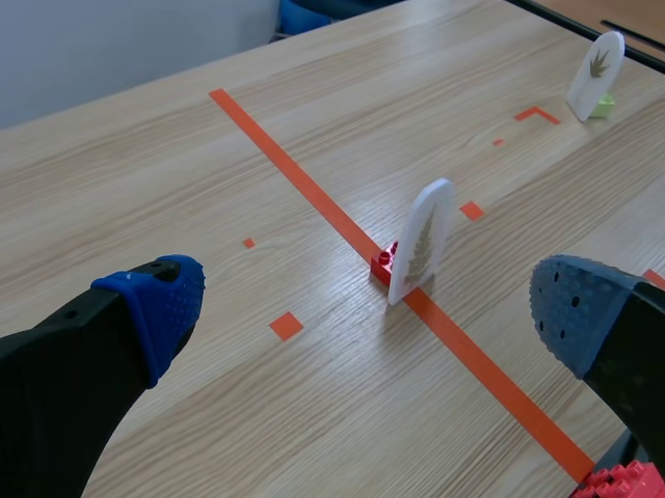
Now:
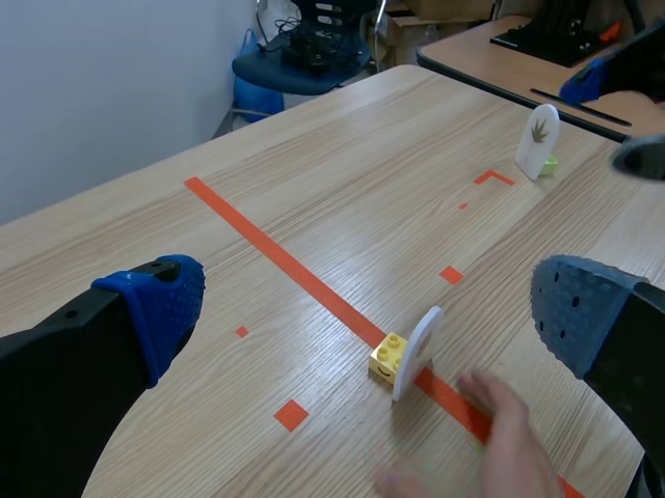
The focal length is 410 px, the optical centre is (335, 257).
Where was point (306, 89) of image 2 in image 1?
[354, 13]
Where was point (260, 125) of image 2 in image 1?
[295, 39]
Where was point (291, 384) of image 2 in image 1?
[290, 298]
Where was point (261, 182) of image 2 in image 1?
[287, 99]
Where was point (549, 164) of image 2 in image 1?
[603, 104]
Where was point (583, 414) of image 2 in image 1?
hidden
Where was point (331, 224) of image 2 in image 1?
[354, 148]
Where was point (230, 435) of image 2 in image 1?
[225, 337]
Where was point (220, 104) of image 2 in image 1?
[264, 28]
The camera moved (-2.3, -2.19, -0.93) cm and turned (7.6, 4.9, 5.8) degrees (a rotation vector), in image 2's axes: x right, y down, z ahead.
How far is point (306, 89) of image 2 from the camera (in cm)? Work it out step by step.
In image 1: (354, 13)
Lens distortion: small
Corrected for the turn = (354, 13) rotated by (-7.6, -4.9, -5.8) degrees = (298, 82)
Disparity in x = 298 - 306 = -8 px, too small to triangulate
Estimated depth ≈ 145.2 cm
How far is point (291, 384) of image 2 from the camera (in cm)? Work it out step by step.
In image 1: (290, 298)
Lens distortion: small
Corrected for the turn = (290, 298) rotated by (-7.6, -4.9, -5.8) degrees = (260, 361)
Disparity in x = 260 - 291 = -31 px
Pixels from centre = 260 - 335 = -75 px
Depth = (focal length · move right - pixels from centre · move ahead) / disparity = (410 · (-2.3) - (-75) · (-0.93)) / (-31) = (-943 - 69.75) / (-31) = -1012.75 / (-31) = 32.7 cm
